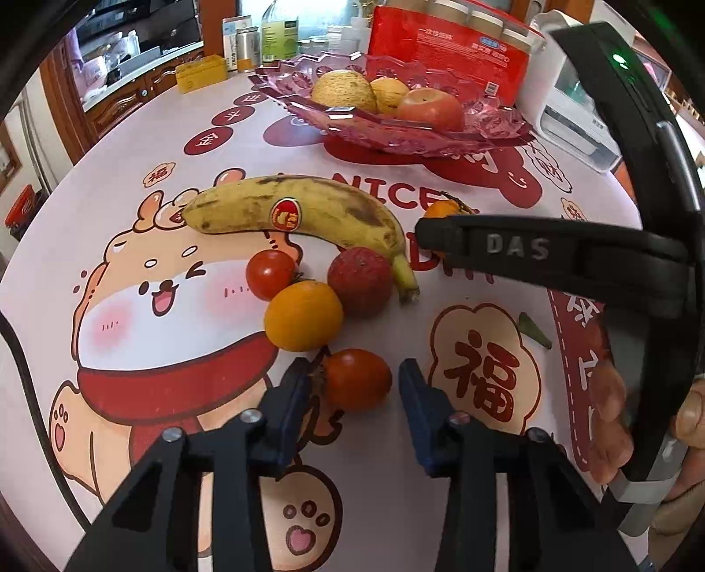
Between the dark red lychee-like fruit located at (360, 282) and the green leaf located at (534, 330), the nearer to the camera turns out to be the dark red lychee-like fruit.
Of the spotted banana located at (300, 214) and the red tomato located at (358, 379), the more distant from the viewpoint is the spotted banana.
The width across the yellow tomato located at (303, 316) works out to 36 mm.
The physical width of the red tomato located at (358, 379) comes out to 27 mm.
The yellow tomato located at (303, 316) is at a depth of 111 mm.
